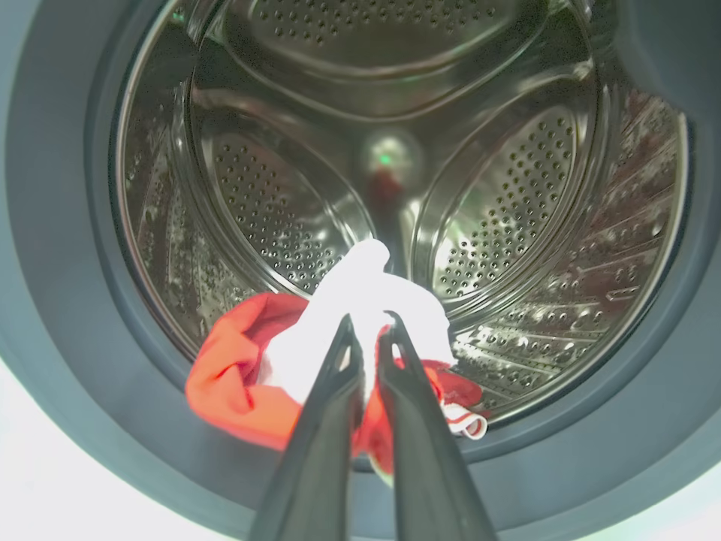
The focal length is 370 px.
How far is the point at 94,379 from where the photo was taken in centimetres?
18.3

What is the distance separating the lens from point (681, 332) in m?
0.164

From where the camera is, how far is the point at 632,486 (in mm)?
171

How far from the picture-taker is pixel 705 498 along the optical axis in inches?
7.40

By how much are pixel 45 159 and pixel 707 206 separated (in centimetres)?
27.1

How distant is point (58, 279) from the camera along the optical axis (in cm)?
16.8

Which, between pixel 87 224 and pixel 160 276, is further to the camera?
pixel 160 276

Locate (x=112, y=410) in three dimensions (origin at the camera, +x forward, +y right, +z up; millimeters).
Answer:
(188, -126, -71)

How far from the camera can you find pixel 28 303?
6.10 inches

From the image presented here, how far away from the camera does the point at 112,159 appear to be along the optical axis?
0.634 ft

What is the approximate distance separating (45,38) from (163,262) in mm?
161

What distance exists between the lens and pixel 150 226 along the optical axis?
0.245m

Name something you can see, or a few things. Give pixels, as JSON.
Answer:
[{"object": "clothes", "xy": [242, 376]}, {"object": "steel drum", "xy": [490, 226]}]

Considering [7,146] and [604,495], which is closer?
[7,146]

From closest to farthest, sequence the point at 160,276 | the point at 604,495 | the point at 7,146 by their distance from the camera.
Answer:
the point at 7,146, the point at 604,495, the point at 160,276

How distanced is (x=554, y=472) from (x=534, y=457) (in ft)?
0.051

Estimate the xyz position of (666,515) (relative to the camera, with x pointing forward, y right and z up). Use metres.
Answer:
(0.197, 0.173, -0.139)

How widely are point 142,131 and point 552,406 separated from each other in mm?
299
